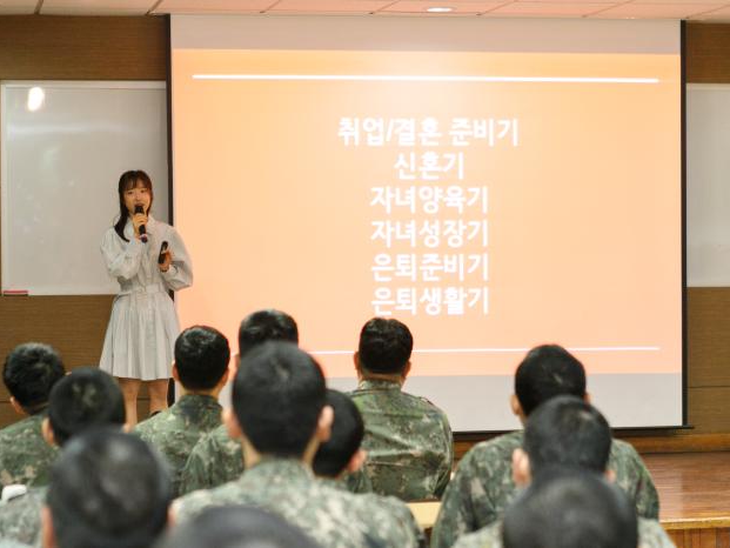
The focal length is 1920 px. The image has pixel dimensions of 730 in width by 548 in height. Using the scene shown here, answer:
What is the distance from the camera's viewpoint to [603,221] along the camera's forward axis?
11450mm

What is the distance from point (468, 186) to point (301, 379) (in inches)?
315

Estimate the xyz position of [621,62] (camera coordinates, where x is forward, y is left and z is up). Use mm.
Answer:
(11404, -1523, 1254)

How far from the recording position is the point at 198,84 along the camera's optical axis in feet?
35.3

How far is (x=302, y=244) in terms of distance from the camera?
11.0m

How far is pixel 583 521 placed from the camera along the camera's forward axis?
6.75ft

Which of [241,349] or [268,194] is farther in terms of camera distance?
[268,194]

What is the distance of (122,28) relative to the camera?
430 inches

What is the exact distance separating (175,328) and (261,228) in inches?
41.5

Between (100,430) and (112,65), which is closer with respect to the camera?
(100,430)

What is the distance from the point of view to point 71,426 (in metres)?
4.23

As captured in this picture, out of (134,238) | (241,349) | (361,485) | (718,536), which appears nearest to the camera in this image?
(361,485)

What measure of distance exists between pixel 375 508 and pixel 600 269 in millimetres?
8427

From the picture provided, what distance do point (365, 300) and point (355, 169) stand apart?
75 cm

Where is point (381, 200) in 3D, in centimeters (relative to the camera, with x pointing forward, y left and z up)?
(1103, -9, 42)

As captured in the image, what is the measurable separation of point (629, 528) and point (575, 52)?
9.39m

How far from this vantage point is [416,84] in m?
11.1

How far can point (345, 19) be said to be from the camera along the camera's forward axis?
36.0 feet

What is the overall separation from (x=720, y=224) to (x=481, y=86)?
6.03 feet

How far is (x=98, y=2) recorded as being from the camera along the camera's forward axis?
33.8 feet

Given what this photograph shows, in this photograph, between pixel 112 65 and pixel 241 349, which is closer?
pixel 241 349

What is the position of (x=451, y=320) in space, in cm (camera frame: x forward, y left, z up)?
(1114, -51, -27)

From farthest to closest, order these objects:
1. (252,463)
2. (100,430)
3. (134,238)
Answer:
1. (134,238)
2. (252,463)
3. (100,430)
